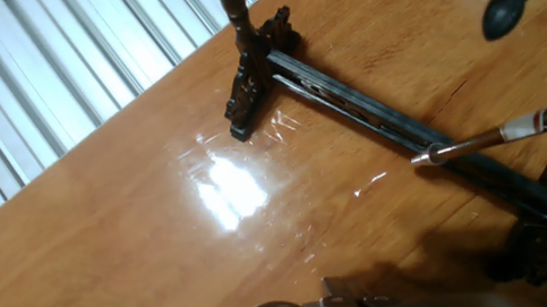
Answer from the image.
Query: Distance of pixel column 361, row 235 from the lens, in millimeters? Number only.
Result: 436
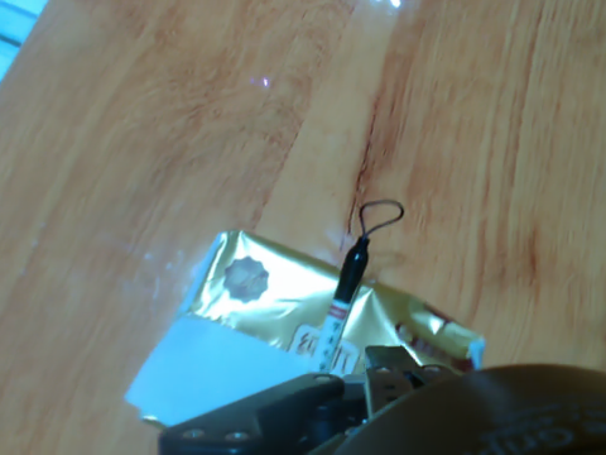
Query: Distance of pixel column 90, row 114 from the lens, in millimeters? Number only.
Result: 313
